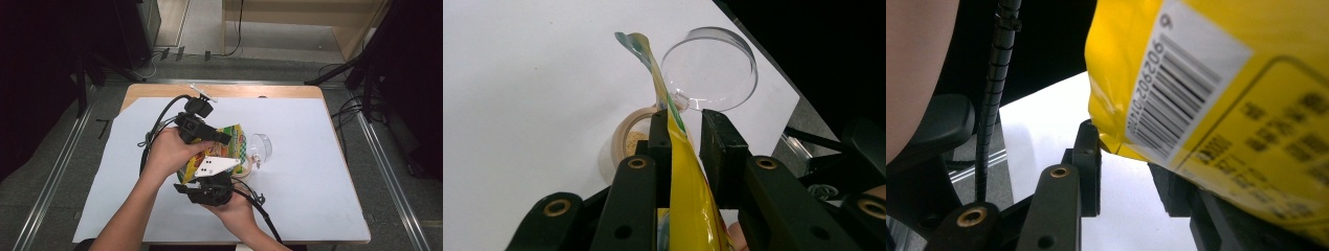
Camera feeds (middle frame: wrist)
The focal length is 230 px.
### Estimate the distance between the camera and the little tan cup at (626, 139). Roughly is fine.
about 0.20 metres

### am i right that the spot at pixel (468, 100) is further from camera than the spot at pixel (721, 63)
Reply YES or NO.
YES

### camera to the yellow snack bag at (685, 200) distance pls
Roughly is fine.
about 0.08 metres

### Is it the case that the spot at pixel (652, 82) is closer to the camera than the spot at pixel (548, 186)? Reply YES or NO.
NO

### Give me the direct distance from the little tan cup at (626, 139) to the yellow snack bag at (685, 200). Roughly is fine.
about 0.13 metres

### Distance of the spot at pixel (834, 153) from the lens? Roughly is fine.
about 1.42 metres

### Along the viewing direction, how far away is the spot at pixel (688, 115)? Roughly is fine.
about 0.34 metres

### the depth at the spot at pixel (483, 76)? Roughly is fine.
about 0.25 metres

